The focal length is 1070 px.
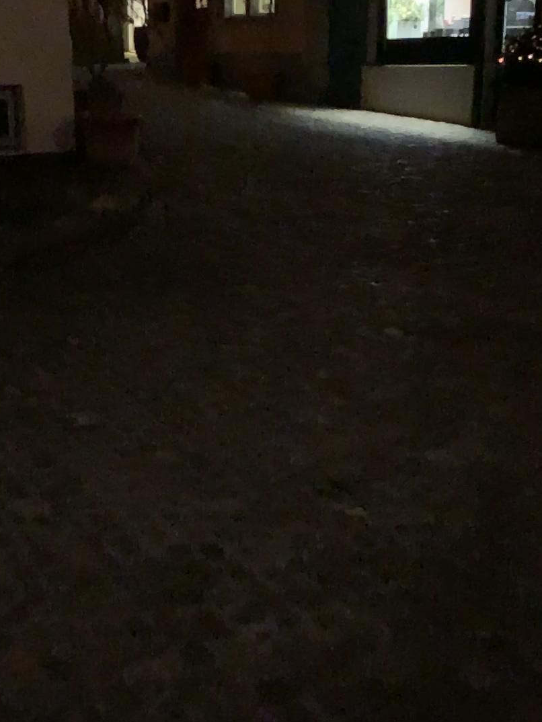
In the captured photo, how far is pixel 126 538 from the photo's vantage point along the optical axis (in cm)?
292

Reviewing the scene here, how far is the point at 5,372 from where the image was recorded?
4239 mm

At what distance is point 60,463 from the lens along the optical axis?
3389 millimetres

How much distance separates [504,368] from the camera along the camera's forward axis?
447 centimetres

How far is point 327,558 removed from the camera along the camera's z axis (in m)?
2.85

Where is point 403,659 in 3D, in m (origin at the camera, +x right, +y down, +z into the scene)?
(0.30, 0.67, 2.41)

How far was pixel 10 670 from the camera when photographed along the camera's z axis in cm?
231

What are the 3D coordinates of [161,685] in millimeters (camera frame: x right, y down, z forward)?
(-236, 699, 2284)

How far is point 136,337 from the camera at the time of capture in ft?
15.7

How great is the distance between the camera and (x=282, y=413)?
3.89 meters

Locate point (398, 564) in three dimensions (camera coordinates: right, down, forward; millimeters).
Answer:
(336, 537, 2832)

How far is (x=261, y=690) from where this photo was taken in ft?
7.48
